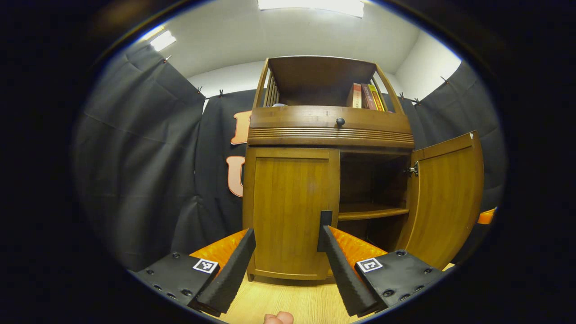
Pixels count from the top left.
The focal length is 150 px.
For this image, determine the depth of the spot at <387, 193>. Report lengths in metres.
~0.507 meters
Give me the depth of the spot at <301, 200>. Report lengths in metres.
~0.378 meters
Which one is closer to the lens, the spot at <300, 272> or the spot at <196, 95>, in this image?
the spot at <300, 272>
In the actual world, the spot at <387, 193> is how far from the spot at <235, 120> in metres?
~1.132 meters
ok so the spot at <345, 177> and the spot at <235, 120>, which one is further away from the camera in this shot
the spot at <235, 120>
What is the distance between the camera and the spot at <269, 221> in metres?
~0.380 meters
